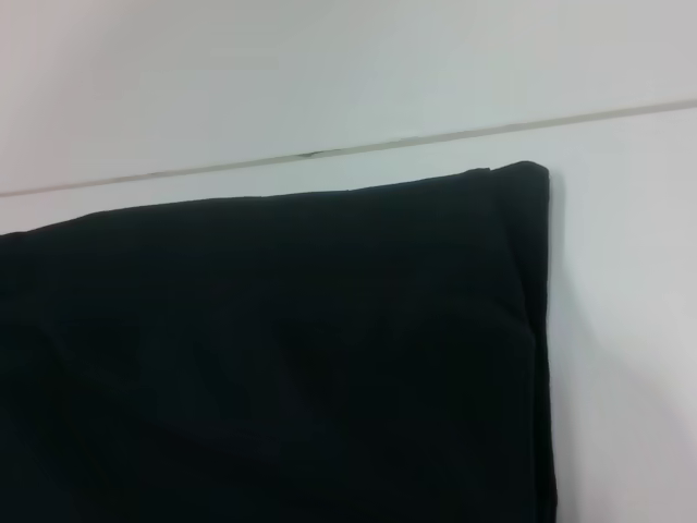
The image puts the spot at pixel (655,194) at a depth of 29.9 centimetres.
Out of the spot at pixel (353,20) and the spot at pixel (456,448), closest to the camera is the spot at pixel (456,448).
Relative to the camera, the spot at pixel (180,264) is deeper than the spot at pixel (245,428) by 7.8 centimetres.
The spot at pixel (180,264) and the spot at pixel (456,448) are 19.4 centimetres apart.
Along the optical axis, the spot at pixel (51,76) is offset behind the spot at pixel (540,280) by 33.5 centimetres.
